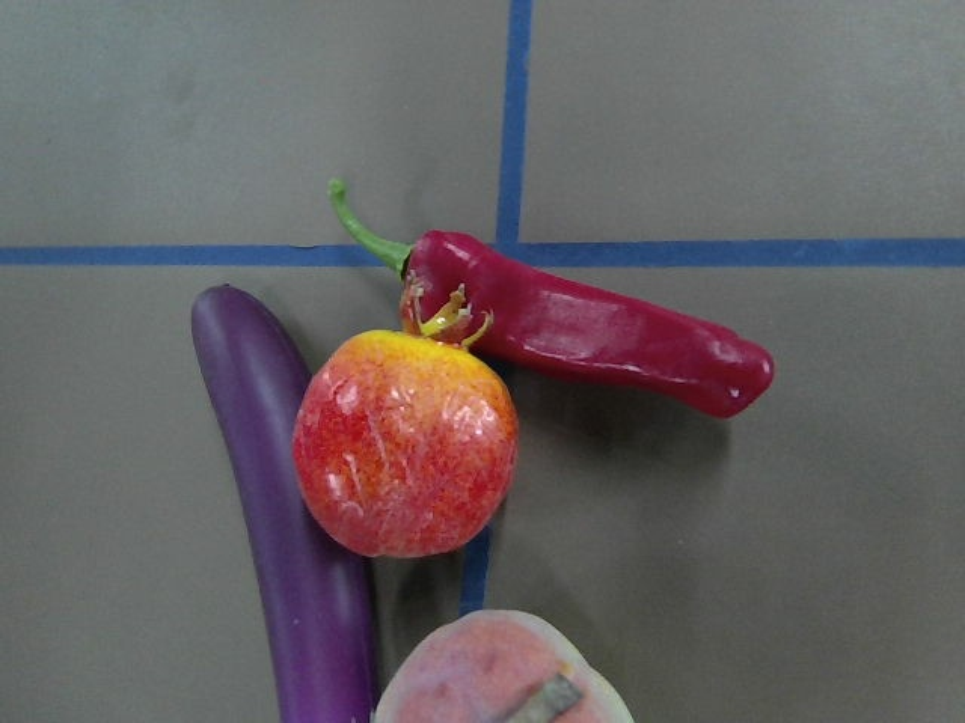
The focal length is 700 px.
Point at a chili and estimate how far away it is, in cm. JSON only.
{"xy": [561, 327], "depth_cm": 23.4}
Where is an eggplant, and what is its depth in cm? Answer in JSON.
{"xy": [312, 583], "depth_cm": 25.0}
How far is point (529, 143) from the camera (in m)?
0.287
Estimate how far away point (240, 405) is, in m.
0.272
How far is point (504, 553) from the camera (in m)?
0.264
